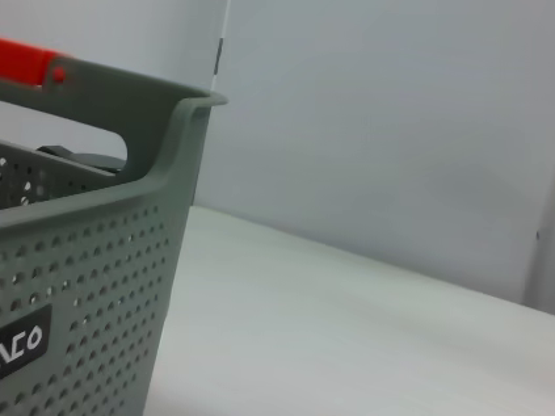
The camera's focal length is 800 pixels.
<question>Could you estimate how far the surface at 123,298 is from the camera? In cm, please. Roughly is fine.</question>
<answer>37</answer>
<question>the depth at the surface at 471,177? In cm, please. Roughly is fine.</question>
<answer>90</answer>
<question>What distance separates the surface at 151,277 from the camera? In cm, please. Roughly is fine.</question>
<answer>39</answer>
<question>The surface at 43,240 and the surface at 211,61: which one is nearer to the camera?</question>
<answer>surface at 43,240</answer>
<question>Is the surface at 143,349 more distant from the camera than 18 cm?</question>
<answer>Yes.</answer>
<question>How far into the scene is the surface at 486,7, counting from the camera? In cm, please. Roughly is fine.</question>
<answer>86</answer>
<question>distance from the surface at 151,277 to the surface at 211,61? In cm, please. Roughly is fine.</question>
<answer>60</answer>
